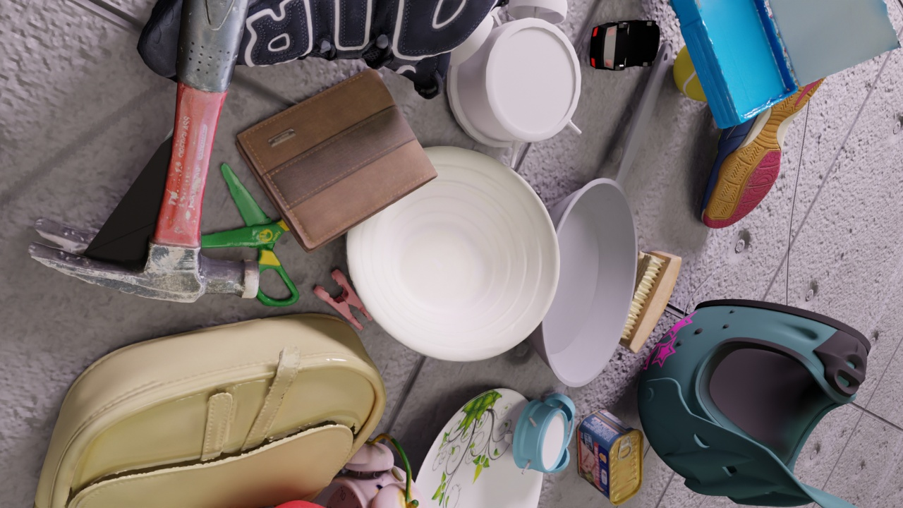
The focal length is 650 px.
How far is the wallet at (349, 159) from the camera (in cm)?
48.0
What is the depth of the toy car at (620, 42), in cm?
60.6
